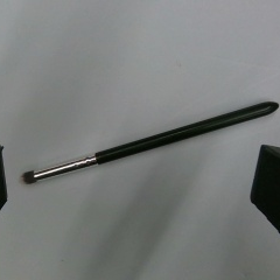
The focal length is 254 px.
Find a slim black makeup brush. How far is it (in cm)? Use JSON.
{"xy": [148, 144], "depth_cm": 14.9}
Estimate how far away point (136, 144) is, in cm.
15.0
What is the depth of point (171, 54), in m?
0.144
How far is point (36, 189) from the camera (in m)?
0.164
